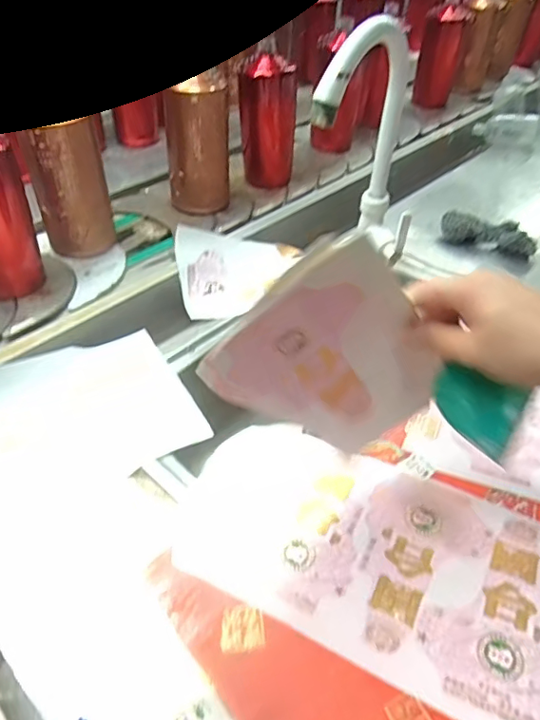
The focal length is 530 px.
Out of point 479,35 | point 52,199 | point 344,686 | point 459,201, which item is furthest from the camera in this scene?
point 479,35

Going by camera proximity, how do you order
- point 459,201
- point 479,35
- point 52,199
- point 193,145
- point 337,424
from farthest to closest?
point 479,35 > point 459,201 > point 193,145 > point 52,199 > point 337,424

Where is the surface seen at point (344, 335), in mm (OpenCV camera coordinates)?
(50, -16, 357)

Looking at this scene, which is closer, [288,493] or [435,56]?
[288,493]

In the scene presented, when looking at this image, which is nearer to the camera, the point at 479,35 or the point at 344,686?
the point at 344,686

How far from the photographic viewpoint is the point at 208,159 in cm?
69.8

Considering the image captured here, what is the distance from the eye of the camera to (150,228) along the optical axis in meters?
0.730

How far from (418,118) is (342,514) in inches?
34.26

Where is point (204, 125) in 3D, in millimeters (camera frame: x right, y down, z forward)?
(-81, -292, 662)

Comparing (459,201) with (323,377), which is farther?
(459,201)

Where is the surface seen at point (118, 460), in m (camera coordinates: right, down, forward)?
(-0.138, 0.092, 0.485)

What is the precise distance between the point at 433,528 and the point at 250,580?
15.1 cm

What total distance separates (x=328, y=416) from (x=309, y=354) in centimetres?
7.3

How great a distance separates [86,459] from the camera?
19.20 inches

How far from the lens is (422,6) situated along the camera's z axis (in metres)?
1.193

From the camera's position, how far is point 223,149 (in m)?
0.706

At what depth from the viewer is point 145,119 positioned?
2.810 feet

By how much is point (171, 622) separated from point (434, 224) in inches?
25.49

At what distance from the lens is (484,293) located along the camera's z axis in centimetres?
31.8

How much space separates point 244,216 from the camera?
751 mm

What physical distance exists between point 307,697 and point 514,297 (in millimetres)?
278

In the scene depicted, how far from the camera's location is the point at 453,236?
0.761 m

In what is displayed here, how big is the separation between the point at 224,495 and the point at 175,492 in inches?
1.70
